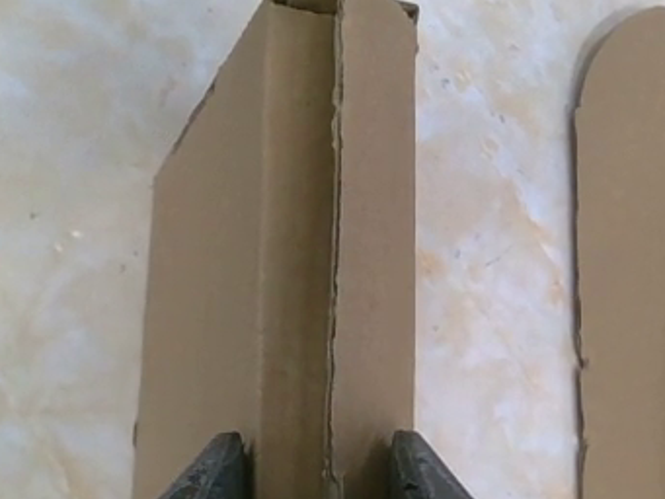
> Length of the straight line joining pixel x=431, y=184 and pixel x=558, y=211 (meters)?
Looks like 0.060 m.
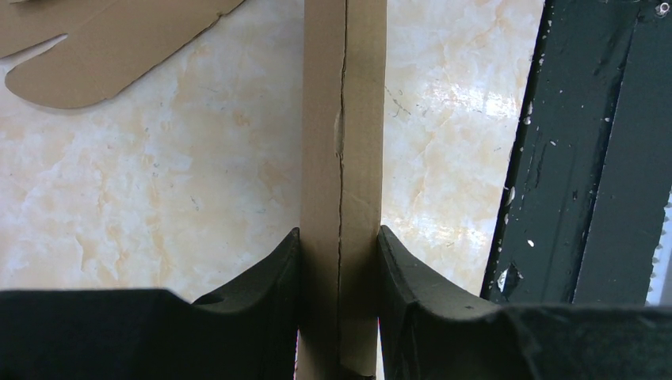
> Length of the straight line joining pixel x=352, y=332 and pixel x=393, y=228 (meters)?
Looks like 0.152 m.
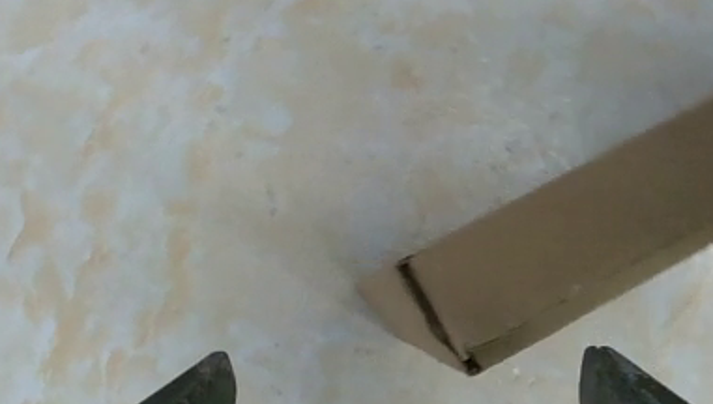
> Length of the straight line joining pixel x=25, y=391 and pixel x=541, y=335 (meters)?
Looks like 0.212 m.
